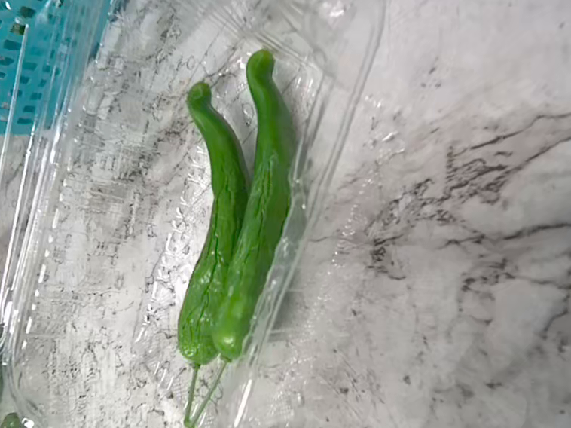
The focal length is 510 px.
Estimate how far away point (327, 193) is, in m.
0.18
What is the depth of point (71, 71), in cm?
30.4
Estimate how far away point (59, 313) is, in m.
0.32
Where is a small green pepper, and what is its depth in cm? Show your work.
Position in the image: (267, 209)
Opposite edges: (239, 354), (274, 84)
Size in the image = √((274 - 239)² + (354 - 84)²) = 272 px
True size ≈ 9.2 cm
Distance = focal length · true size / size in the image = 510 · 9.2 / 272 = 17.2 cm
